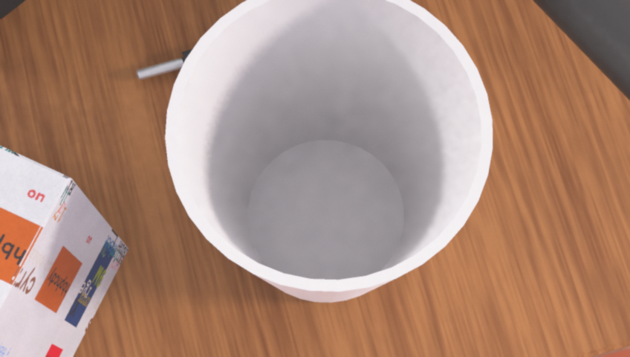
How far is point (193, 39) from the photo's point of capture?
1.321 feet

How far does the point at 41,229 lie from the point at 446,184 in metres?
0.12

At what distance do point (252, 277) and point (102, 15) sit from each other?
0.374 ft

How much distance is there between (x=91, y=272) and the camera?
0.35 meters

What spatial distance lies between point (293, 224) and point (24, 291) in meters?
0.11

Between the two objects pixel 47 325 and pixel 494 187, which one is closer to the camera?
pixel 47 325

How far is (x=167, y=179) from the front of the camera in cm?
38.8

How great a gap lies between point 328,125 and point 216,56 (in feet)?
0.27

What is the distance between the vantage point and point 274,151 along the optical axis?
15.01 inches

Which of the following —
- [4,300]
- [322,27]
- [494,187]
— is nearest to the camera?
[4,300]

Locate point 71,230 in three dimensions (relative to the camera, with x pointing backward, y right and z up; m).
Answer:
(-0.311, -0.070, -0.015)

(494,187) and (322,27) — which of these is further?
(494,187)

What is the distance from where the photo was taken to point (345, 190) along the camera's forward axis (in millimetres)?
383

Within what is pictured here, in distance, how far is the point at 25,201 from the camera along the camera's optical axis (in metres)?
0.29

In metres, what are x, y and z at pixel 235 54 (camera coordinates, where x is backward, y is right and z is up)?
(-0.310, -0.023, 0.035)

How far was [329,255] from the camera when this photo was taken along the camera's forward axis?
377 mm

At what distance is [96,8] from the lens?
0.41 m
